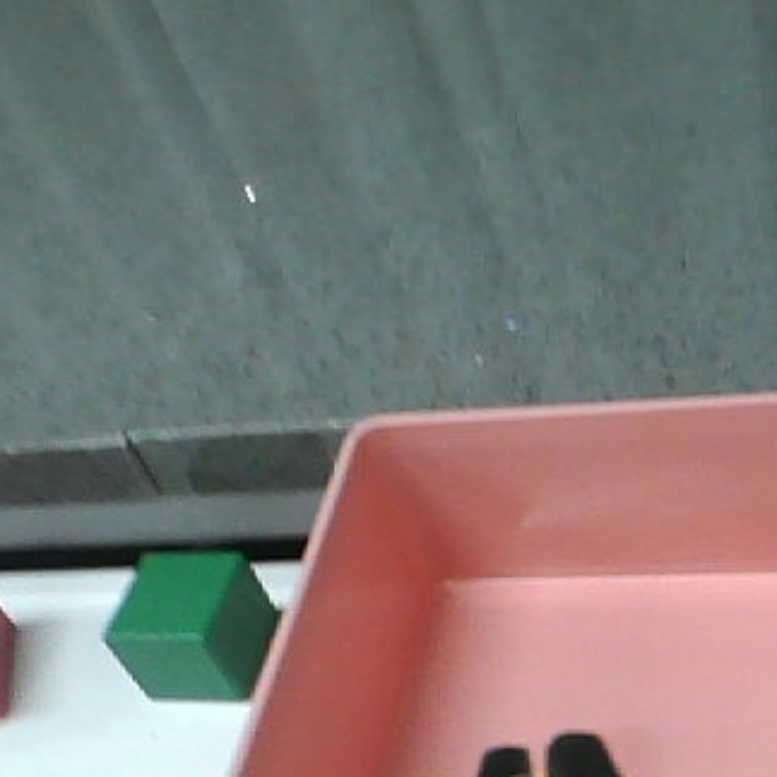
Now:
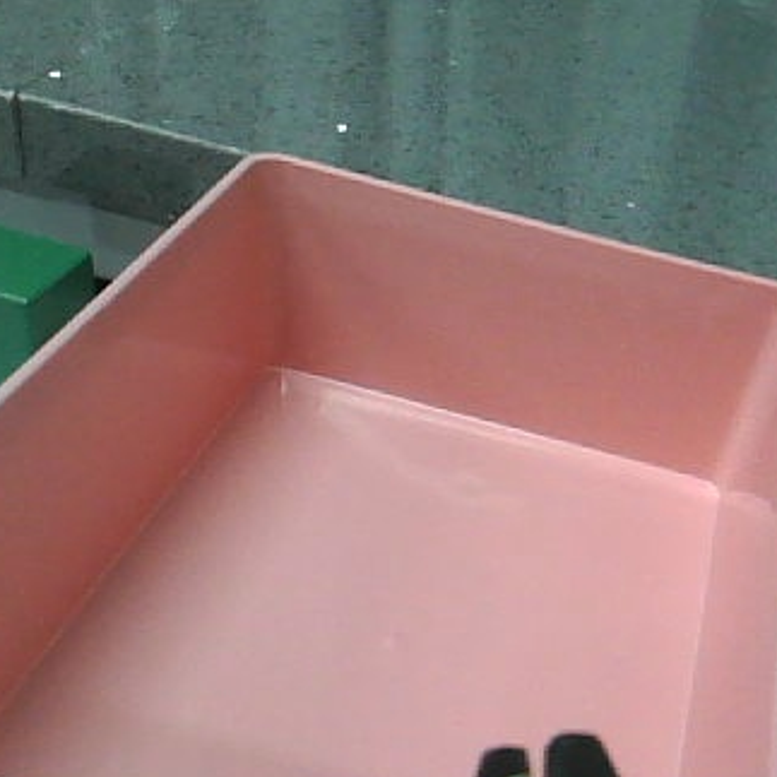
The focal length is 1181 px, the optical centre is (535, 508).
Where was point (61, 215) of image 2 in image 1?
[205, 509]
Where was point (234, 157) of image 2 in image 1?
[340, 431]
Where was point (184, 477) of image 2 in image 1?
[397, 755]
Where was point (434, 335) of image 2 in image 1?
[582, 522]
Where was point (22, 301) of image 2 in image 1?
[200, 638]
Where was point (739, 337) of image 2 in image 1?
out of view
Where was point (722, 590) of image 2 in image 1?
out of view
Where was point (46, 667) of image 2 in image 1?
out of view
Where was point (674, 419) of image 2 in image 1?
out of view
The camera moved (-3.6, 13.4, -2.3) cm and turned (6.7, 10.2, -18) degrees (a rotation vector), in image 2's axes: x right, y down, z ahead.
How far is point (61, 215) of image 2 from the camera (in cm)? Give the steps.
Match in image 1: (205, 509)
Lens distortion: small
Corrected for the turn = (205, 509) rotated by (-6.7, -10.2, 18) degrees = (-39, 506)
Parallax in y = 506 − 215 = 291 px
Pixels from centre = 506 − 508 = -2 px
Depth = (focal length × move down − pixels from centre × move ahead) ÷ parallax = (1181 × 13.4 − (-2) × (-2.3)) ÷ 291 = (15825.4 − 4.6) ÷ 291 = 15820.8 ÷ 291 = 54.4 cm
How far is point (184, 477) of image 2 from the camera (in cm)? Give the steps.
Match in image 1: (397, 755)
Lens distortion: small
Corrected for the turn = (397, 755) rotated by (-6.7, -10.2, 18) degrees = (74, 822)
Parallax in y = 822 − 477 = 345 px
Pixels from centre = 822 − 508 = 314 px
Depth = (focal length × move down − pixels from centre × move ahead) ÷ parallax = (1181 × 13.4 − 314 × (-2.3)) ÷ 345 = (15825.4 − (-722.2)) ÷ 345 = 16547.6 ÷ 345 = 48.0 cm
